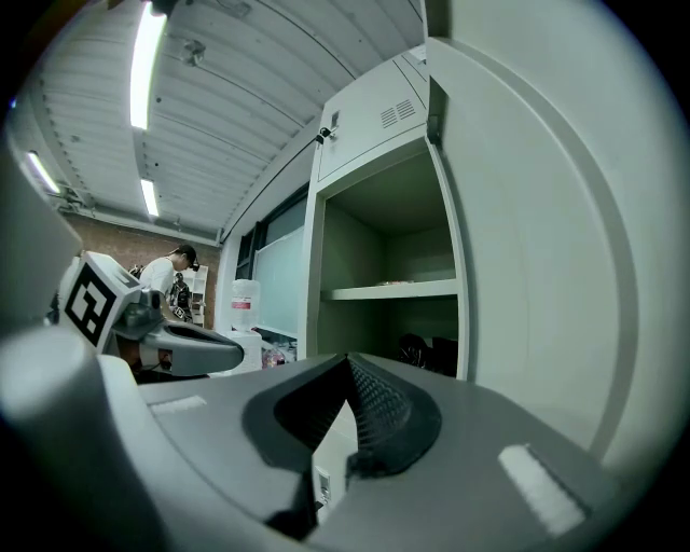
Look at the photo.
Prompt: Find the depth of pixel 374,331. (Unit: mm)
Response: Approximately 493 mm.

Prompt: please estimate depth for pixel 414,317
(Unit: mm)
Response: Approximately 534 mm.

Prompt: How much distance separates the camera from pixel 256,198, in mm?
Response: Approximately 2152 mm.

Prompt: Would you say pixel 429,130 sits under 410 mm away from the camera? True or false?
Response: True.

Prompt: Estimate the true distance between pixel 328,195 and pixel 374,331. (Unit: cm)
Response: Approximately 41 cm.

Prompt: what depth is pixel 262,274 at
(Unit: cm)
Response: Approximately 243 cm.

